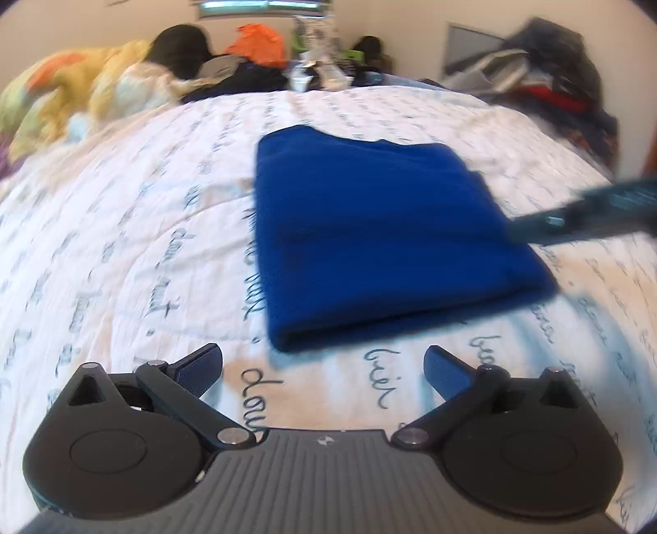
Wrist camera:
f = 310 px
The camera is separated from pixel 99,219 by 24.6 cm.
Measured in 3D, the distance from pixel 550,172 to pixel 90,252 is 65.2 cm.
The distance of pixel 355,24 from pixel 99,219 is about 305.9 cm.
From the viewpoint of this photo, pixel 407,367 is 15.6 cm away.
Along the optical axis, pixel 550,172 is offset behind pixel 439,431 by 34.3 cm.
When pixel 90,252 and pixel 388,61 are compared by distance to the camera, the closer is pixel 90,252.
